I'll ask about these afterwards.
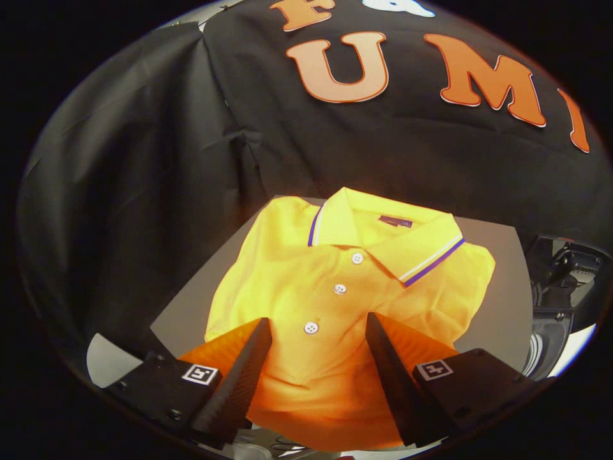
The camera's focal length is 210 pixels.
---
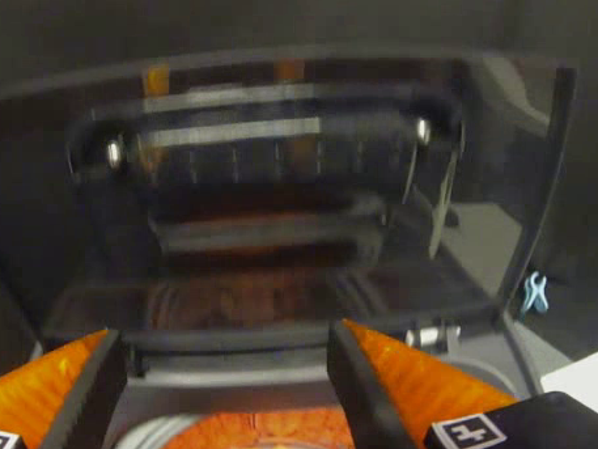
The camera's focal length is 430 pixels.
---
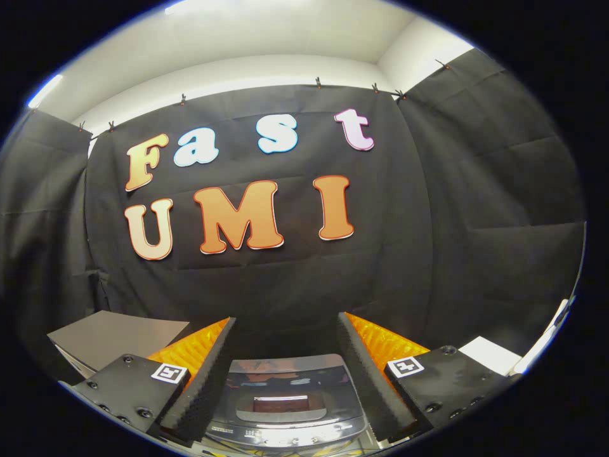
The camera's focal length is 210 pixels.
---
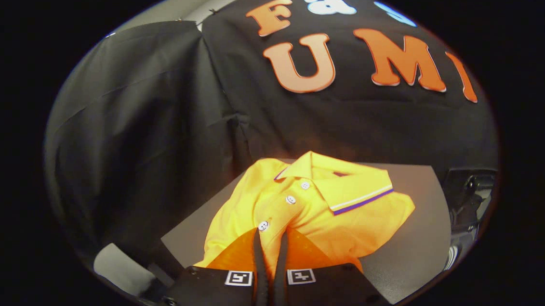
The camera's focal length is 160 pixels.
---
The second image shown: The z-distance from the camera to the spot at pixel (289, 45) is fifty-six centimetres.
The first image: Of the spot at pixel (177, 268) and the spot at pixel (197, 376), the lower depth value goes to the spot at pixel (197, 376).
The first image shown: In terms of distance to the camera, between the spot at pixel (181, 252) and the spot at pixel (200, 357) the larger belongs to the spot at pixel (181, 252).
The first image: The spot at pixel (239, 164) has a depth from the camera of eighty-two centimetres.
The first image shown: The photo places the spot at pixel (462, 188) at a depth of fifty-seven centimetres.
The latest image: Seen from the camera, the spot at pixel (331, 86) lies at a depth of sixty-two centimetres.
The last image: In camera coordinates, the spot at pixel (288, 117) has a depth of eighty-three centimetres.
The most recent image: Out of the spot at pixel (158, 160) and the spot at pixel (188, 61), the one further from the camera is the spot at pixel (188, 61).
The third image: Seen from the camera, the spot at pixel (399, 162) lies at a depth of ninety-eight centimetres.
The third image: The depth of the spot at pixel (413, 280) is ninety-six centimetres.
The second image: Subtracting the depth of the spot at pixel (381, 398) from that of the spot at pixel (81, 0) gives thirty-six centimetres.
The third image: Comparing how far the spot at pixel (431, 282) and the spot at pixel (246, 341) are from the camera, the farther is the spot at pixel (431, 282).
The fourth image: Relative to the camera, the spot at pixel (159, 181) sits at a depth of fifty-four centimetres.
